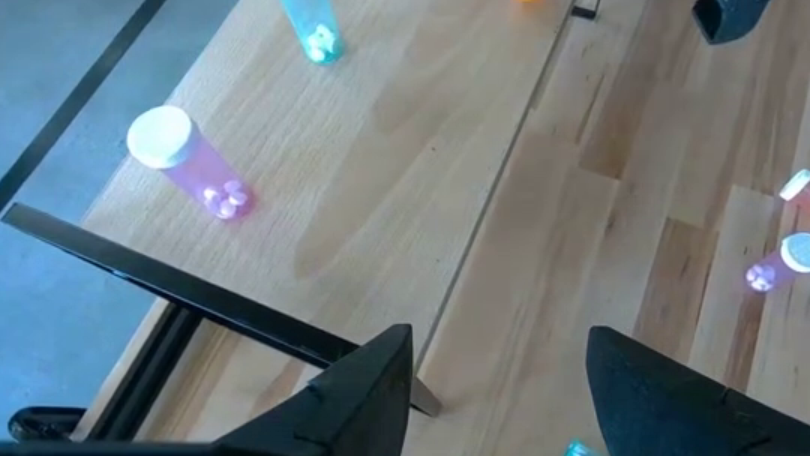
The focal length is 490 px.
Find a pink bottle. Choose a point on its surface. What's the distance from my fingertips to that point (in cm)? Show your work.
Where the fingertips would meet: at (509, 350), depth ≈ 11.0 cm
Pink bottle: at (170, 147), depth ≈ 19.1 cm
Ahead = object depth − fingertip depth = 19.1 − 11.0 = 8.1 cm
Right of the fingertips ≈ -12.7 cm
Down from the fingertips ≈ -6.6 cm
Straight-line distance = √(ahead² + right² + down²) = √(8.1² + (-12.7)² + (-6.6)²) = 16.4 cm
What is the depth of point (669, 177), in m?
0.411
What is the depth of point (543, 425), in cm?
35.1
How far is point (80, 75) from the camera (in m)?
1.549
